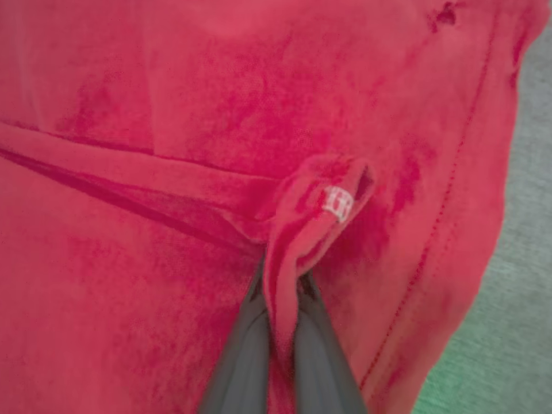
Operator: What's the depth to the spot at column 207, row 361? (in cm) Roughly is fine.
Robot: approx. 10 cm
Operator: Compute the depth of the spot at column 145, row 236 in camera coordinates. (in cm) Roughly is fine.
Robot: approx. 11 cm
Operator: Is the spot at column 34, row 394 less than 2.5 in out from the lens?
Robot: nope
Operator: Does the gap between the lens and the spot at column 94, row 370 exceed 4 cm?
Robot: yep
